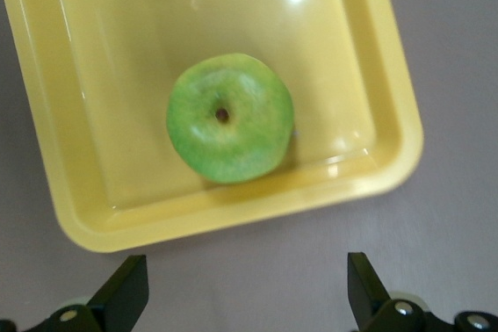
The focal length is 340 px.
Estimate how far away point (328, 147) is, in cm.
25.0
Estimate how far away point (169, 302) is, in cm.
26.6
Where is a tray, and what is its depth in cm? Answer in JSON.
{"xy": [373, 100], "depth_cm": 24.5}
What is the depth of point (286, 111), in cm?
19.3
